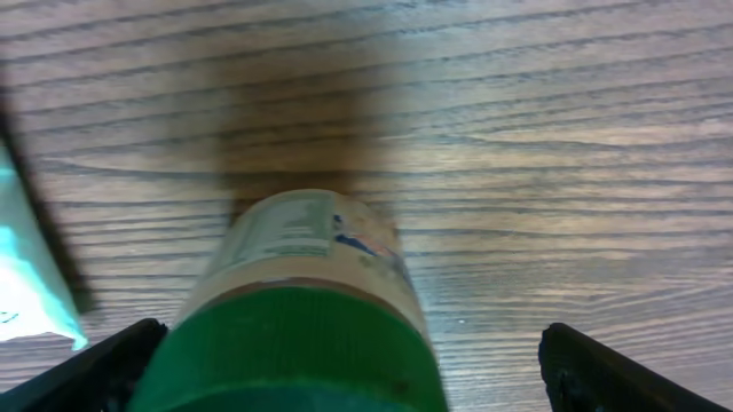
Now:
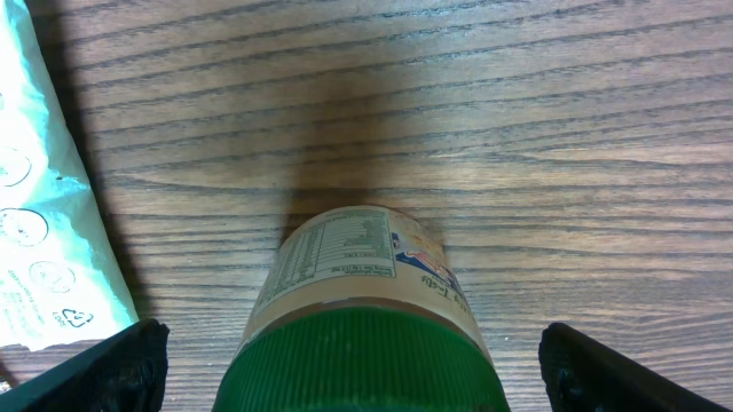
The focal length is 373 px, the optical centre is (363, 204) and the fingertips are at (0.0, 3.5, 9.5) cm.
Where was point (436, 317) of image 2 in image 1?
[369, 297]
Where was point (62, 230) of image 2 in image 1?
out of view
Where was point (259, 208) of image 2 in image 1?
[205, 194]
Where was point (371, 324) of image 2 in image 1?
[293, 304]
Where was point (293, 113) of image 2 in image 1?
[236, 94]
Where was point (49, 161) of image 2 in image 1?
out of view
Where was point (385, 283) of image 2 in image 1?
[318, 263]
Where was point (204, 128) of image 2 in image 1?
[140, 109]
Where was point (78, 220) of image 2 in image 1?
[2, 207]
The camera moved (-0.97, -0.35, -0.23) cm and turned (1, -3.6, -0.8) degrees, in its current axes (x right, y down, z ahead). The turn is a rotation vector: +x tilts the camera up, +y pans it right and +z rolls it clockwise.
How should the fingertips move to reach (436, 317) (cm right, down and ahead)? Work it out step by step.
Match in image 1: (369, 297)
Lens distortion: small
With the camera's turn undone = (369, 297) rotated by (-1, 3.6, 0.8) degrees = (391, 304)
Parallax in x = 391 − 436 = -45 px
Pixels from centre = 391 − 363 = 28 px
Depth = (focal length × move right − pixels from centre × move ahead) / parallax = (373 × (-0.97) − 28 × (-0.23)) / (-45) = (-361.81 − (-6.44)) / (-45) = -355.37 / (-45) = 7.9 cm
Right of the camera = (x − centre x) × depth / focal length = (436 − 363) × 7.9 / 373 = 1.5 cm
Down from the camera = (y − centre y) × depth / focal length = (317 − 204) × 7.9 / 373 = 2.4 cm
Offset = (right, down, depth) − fingertips = (1.5, 2.4, 7.9) − (0.0, 3.5, 9.5) = (1.5, -1.1, -1.6) cm
Between the fingers? maybe
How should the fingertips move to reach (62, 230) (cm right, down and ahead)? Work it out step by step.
Match in image 1: out of view, so can't triangulate
Depth ≈ 11.3 cm
Right of the camera = (x − centre x) × depth / focal length = (62 − 363) × 11.3 / 373 = -9.1 cm
Down from the camera = (y − centre y) × depth / focal length = (230 − 204) × 11.3 / 373 = 0.8 cm
Offset = (right, down, depth) − fingertips = (-9.1, 0.8, 11.3) − (0.0, 3.5, 9.5) = (-9.1, -2.7, 1.8) cm
Between the fingers? no
